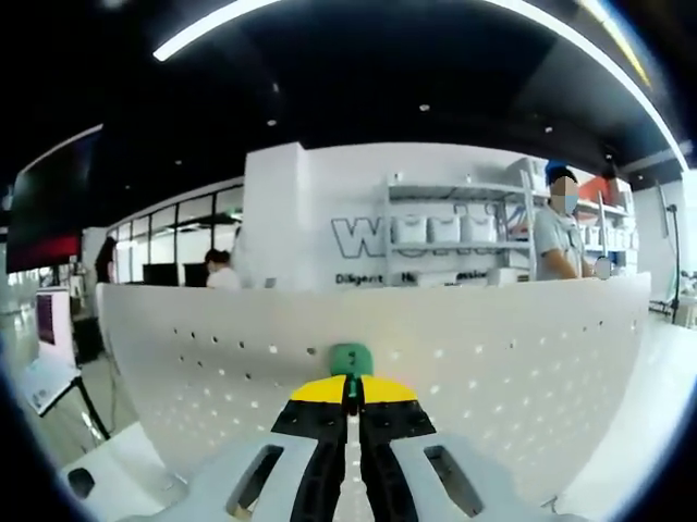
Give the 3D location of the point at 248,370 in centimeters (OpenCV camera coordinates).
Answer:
(-7.2, 7.1, 13.9)

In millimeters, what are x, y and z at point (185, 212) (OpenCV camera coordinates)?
(-3115, -1061, 3397)

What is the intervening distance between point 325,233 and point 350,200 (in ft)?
1.581

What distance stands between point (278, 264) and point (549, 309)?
2.533 metres

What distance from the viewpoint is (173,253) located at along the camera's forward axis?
11.407ft

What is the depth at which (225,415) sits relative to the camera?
14.7 cm

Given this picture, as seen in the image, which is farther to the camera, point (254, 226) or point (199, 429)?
point (254, 226)

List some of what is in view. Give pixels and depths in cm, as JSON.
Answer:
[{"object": "small green hook", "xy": [351, 358], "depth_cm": 12.2}, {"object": "plate", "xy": [512, 370], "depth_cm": 11.4}]

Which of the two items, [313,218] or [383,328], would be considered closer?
[383,328]

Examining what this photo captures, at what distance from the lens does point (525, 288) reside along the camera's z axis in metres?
0.111

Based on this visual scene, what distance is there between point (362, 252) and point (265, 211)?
1218 mm

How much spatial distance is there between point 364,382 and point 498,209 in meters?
2.997

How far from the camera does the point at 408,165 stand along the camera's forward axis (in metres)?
2.489

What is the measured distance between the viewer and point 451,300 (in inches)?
4.67

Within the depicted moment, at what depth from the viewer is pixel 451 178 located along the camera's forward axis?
7.966 feet

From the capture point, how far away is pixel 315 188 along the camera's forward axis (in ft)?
8.696

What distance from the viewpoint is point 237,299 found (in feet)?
0.449

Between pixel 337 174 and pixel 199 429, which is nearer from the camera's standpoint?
pixel 199 429
